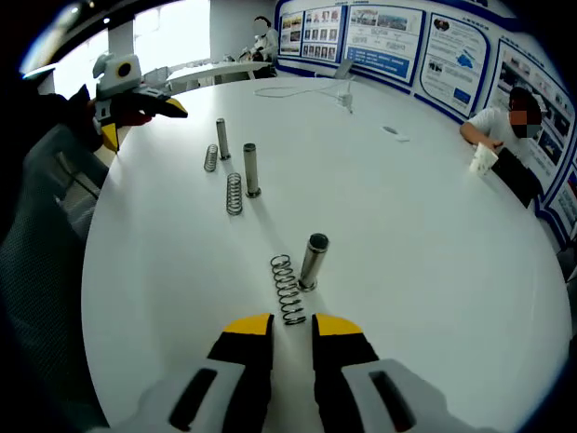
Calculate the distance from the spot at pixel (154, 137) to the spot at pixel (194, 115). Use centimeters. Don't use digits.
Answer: Twelve centimetres
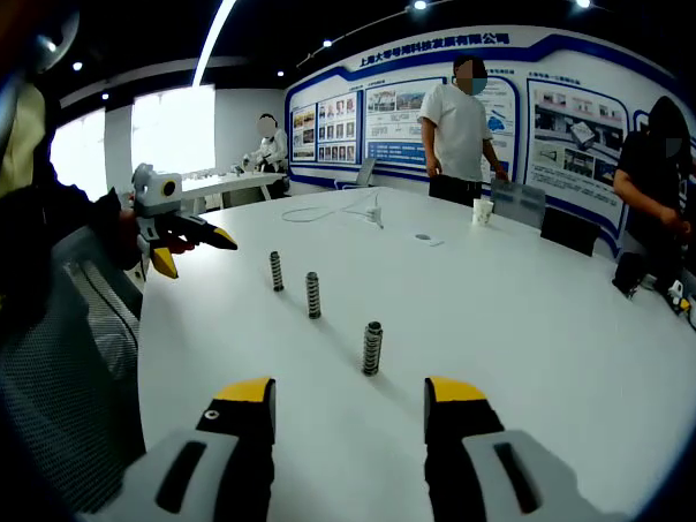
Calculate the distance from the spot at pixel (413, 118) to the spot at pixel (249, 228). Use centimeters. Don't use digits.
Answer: Two hundred forty centimetres
